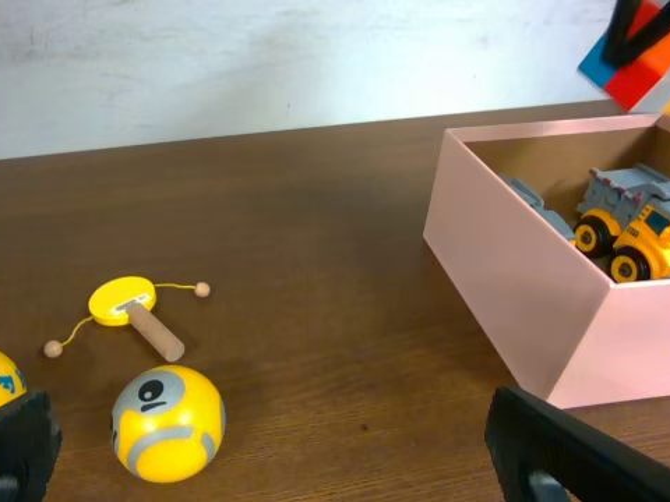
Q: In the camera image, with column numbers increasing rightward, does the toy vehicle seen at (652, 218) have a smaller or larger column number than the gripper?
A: larger
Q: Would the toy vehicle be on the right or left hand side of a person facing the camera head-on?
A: left
